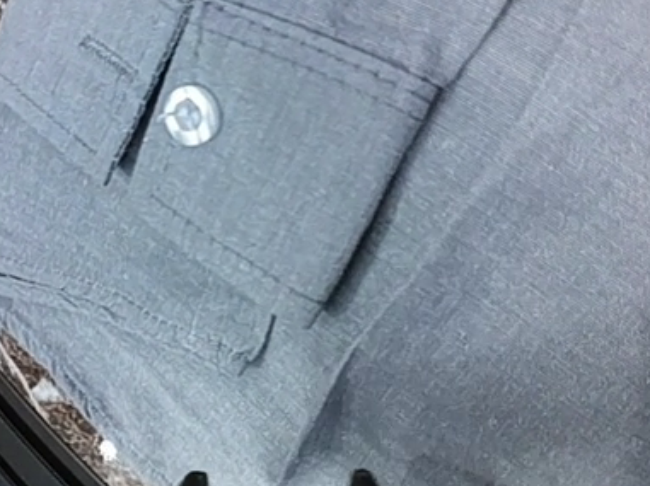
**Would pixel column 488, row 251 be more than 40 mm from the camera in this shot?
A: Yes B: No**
A

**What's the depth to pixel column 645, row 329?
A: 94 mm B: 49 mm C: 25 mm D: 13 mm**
A

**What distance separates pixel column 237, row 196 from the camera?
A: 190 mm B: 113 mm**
B

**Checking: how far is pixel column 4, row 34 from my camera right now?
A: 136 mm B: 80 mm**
A

